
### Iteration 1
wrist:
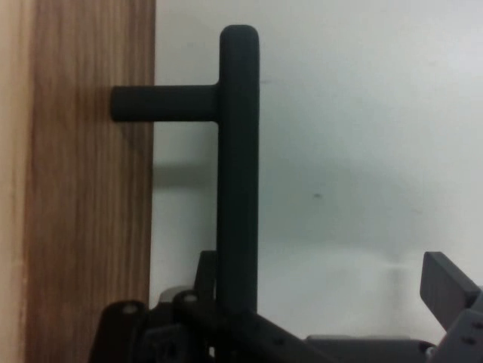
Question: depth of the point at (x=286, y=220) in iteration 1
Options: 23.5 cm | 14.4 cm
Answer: 23.5 cm


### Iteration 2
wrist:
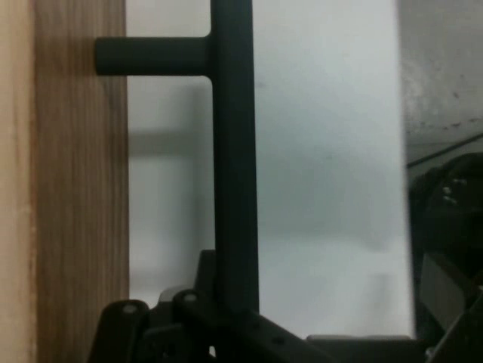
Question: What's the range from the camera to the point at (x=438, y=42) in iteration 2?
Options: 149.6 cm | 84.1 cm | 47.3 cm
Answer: 84.1 cm

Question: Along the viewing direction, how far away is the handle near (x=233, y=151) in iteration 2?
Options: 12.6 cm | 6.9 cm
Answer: 12.6 cm

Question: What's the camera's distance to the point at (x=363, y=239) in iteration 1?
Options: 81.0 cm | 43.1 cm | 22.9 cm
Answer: 22.9 cm

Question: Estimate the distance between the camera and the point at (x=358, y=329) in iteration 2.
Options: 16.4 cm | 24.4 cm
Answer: 24.4 cm

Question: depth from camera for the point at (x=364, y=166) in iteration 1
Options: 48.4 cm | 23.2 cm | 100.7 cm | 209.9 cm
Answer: 23.2 cm

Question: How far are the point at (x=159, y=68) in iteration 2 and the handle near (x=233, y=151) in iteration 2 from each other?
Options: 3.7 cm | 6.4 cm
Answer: 3.7 cm

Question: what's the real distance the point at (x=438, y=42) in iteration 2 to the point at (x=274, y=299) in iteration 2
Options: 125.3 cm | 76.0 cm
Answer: 76.0 cm

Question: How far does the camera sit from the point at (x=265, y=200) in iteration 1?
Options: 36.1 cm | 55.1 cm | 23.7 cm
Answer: 23.7 cm

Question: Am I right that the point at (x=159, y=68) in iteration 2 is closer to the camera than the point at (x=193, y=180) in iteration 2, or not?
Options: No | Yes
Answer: Yes

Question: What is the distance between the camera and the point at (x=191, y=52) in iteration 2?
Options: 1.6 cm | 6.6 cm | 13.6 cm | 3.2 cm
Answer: 13.6 cm

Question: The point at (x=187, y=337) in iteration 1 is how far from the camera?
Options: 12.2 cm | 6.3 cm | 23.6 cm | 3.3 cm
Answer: 12.2 cm

